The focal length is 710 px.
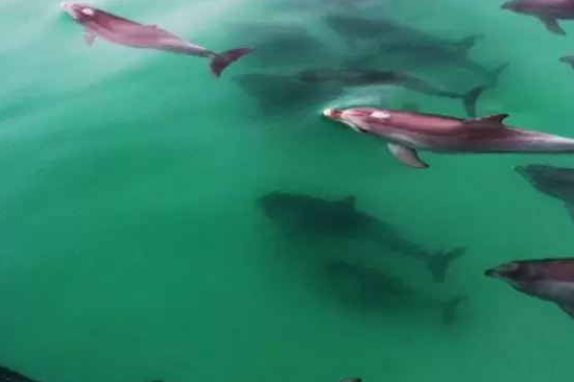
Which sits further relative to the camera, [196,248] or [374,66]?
[374,66]

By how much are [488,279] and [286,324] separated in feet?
4.85

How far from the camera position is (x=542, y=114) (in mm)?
6182

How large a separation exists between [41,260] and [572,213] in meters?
4.11

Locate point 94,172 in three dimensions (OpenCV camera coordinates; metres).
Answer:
(-1.69, -0.18, 6.57)

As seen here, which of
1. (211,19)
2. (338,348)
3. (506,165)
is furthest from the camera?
(211,19)

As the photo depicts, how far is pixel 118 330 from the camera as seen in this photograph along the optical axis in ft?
17.4

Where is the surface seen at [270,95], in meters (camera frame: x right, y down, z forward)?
(-0.15, -0.93, 6.86)

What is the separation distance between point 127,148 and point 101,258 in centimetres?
133

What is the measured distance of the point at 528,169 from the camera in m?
5.24

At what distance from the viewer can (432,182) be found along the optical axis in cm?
582

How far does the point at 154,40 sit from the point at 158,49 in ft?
1.46

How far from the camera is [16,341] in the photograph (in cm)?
538

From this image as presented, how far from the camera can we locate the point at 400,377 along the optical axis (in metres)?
4.66

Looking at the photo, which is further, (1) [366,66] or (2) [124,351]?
(1) [366,66]

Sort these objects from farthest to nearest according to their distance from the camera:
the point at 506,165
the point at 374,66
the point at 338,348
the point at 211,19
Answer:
the point at 211,19
the point at 374,66
the point at 506,165
the point at 338,348

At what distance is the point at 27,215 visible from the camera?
630 cm

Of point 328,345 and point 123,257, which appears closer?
point 328,345

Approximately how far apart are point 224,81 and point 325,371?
3567mm

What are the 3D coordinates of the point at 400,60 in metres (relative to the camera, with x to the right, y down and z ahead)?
(1.13, -1.31, 6.90)

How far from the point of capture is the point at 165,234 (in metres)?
5.89

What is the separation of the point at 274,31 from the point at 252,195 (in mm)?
2544

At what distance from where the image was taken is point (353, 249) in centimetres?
536
